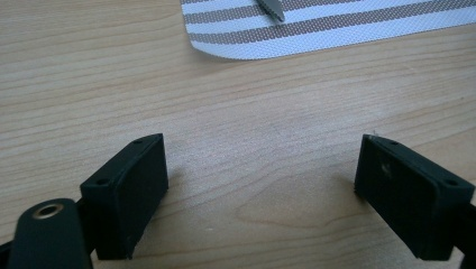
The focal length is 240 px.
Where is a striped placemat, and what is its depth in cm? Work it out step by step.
Pixel: (234, 31)
Endpoints: (186, 29), (433, 29)
Apparent span = 433 - 186 = 247 px
True span ~ 15.1 cm
Depth = focal length * true span / apparent span = 240 * 15.1 / 247 = 14.7 cm
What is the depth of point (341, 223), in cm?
9.6
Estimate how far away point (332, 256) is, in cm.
9.1
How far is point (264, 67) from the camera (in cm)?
13.4
